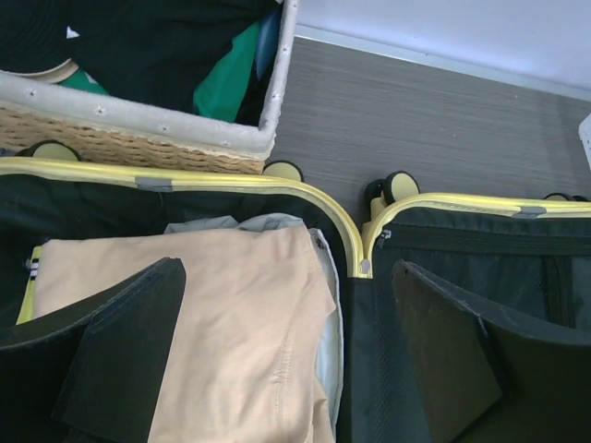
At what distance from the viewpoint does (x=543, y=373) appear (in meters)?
0.062

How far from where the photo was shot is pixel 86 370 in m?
0.078

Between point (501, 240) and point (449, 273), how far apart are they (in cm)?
7.4

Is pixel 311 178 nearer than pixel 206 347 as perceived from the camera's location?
No

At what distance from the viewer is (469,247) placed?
0.403 m

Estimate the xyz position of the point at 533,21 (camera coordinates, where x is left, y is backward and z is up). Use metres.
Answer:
(-0.340, -0.515, 0.290)

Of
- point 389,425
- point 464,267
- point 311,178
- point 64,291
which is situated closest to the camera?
point 64,291

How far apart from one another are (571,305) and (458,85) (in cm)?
35.7

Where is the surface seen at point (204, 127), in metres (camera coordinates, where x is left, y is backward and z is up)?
(0.071, -0.282, 0.075)

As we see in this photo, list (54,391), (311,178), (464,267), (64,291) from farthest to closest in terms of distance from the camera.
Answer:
(311,178) > (464,267) > (64,291) > (54,391)

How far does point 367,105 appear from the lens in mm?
530

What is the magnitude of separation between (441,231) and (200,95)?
282mm

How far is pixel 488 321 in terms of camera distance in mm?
83

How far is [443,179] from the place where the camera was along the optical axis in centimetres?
52.6

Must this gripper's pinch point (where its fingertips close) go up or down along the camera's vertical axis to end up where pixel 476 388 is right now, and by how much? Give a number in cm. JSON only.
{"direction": "down", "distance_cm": 2.0}

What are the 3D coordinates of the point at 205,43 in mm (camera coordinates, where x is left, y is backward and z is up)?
(81, -321, 160)

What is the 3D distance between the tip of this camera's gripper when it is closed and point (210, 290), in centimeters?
16.8

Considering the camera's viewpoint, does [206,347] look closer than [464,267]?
Yes

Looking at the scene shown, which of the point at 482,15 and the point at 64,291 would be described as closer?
the point at 64,291

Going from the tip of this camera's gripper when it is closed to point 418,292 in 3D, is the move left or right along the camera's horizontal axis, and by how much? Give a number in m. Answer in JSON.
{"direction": "right", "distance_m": 0.044}

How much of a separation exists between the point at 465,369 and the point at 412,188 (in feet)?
1.174

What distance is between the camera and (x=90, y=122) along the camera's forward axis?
0.287 metres

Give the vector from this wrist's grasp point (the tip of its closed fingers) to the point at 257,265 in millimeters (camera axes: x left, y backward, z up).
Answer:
(29, -152, -16)

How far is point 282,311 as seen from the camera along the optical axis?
298mm

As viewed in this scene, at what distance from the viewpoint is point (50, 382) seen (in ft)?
0.218

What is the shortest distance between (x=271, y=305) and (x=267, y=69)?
213 millimetres

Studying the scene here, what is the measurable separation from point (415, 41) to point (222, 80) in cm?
38.8
